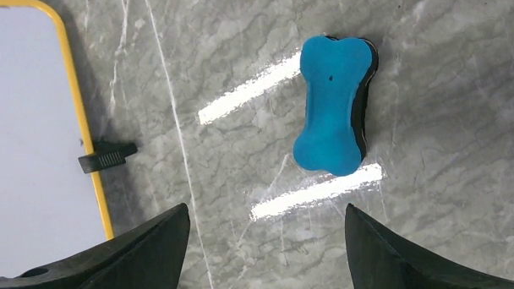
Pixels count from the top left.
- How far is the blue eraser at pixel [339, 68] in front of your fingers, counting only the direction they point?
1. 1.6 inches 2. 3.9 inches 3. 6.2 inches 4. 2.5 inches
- 4.
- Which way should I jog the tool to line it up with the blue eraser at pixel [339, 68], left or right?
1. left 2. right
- 2.
